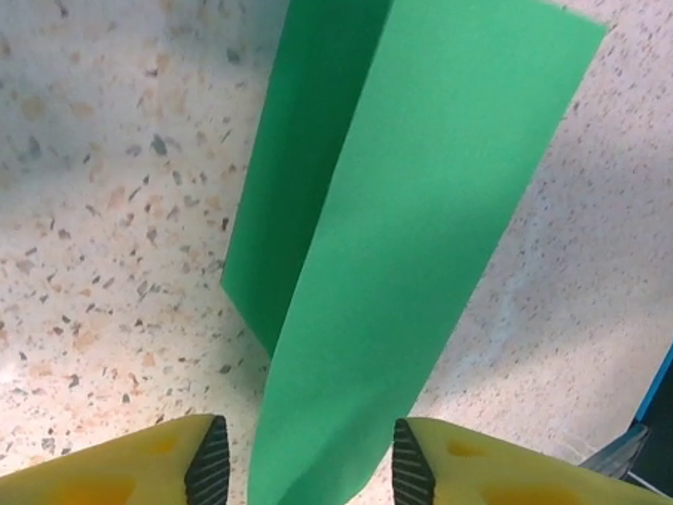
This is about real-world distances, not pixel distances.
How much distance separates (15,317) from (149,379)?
1.69 inches

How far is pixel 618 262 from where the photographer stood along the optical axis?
37.2 cm

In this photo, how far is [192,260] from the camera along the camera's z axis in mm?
146

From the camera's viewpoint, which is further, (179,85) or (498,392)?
(498,392)

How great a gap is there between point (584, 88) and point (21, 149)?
222 mm

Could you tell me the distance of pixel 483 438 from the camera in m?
0.08

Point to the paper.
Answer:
(422,202)

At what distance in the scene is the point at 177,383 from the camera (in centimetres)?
16.1

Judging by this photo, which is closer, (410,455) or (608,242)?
(410,455)

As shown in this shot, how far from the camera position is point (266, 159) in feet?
0.47

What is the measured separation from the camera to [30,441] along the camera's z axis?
0.14 meters

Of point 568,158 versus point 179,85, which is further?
point 568,158

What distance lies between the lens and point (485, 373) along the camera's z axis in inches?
11.96

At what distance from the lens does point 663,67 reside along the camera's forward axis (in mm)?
292

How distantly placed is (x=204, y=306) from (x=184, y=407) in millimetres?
34

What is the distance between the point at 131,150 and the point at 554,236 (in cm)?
22.6

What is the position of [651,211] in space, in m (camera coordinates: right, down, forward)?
(0.197, -0.026, 0.371)

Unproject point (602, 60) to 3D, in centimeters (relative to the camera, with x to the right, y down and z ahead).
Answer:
(11.2, -8.1, 24.5)
